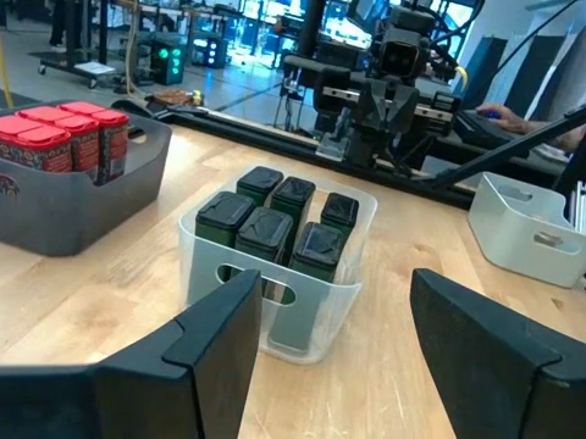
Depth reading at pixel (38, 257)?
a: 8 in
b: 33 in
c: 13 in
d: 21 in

c

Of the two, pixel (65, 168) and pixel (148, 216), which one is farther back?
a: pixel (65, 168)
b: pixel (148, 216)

b

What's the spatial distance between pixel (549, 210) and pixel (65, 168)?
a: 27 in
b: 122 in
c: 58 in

a

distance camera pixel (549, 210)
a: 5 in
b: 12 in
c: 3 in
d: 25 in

d

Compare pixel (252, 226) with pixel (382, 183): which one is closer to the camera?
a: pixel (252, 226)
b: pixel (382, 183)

a

